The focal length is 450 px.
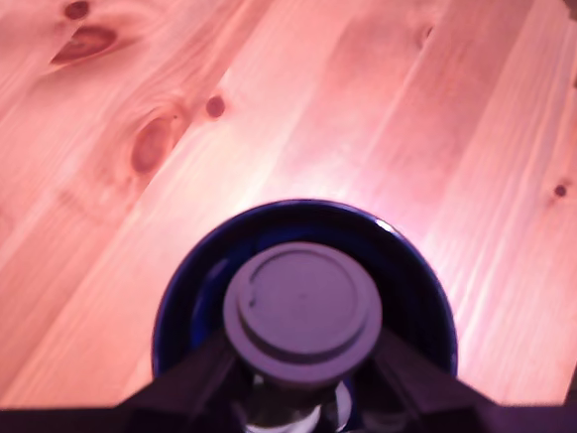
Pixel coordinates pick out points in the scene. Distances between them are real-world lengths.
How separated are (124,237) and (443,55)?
0.20 metres

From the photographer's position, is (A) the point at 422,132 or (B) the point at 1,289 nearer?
(B) the point at 1,289

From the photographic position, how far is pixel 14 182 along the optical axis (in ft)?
0.77

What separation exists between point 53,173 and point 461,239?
21.3cm

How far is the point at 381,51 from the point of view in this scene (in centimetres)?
26.2

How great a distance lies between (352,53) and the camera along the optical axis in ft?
0.86

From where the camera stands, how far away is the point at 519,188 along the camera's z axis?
0.778 feet

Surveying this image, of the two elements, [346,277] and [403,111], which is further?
[403,111]

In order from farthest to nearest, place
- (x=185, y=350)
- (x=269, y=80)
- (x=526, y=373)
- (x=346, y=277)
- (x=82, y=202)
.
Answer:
(x=269, y=80)
(x=82, y=202)
(x=526, y=373)
(x=185, y=350)
(x=346, y=277)

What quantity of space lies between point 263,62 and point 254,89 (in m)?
0.02

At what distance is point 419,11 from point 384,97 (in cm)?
6.4

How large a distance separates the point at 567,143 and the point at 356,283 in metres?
0.21

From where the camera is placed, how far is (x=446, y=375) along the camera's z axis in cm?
8.9

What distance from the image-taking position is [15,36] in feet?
0.85

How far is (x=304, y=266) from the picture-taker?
0.10 metres

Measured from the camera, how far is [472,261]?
225 millimetres

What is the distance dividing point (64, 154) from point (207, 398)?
0.20 m

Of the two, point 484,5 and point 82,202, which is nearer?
point 82,202

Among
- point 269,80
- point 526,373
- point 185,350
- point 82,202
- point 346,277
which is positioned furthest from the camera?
point 269,80

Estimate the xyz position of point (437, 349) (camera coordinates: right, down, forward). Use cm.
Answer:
(4.0, 3.5, 12.1)

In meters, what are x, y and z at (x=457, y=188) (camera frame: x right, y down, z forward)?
(0.088, -0.015, 0.237)

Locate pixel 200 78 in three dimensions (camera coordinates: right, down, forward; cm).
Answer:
(-5.0, -7.8, 25.5)

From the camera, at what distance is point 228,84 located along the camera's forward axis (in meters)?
0.25
